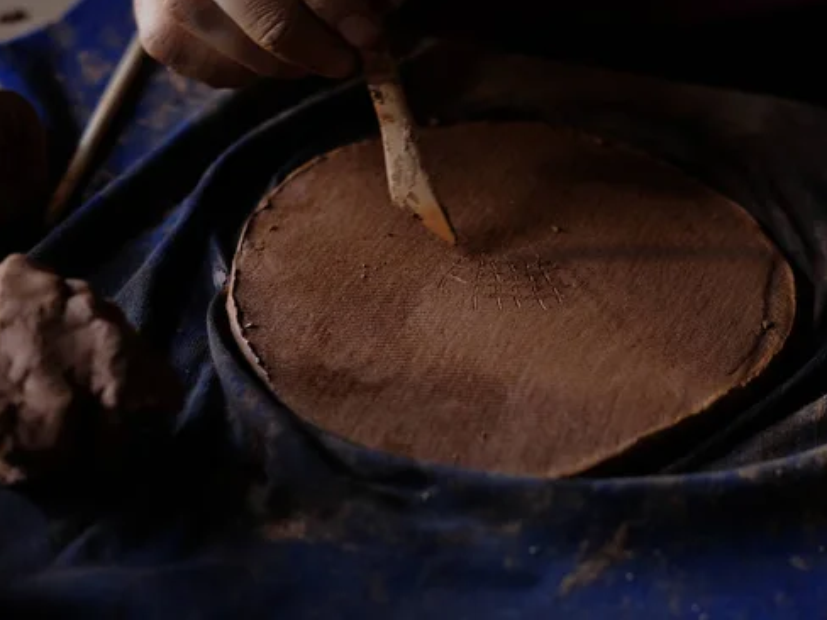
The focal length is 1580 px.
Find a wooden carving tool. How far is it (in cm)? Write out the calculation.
Pixel: (404, 148)
Edges: (371, 53), (448, 243)
Span in pixels = √((448 − 371)² + (243 − 53)²) = 205 px
Physical span ≈ 6.5 cm
Distance from the camera = focal length × physical span ÷ span in pixels = 1580 × 6.5 ÷ 205 = 50.1 cm
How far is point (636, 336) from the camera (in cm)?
47.7
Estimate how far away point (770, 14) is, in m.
0.636
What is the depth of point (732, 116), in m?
0.578
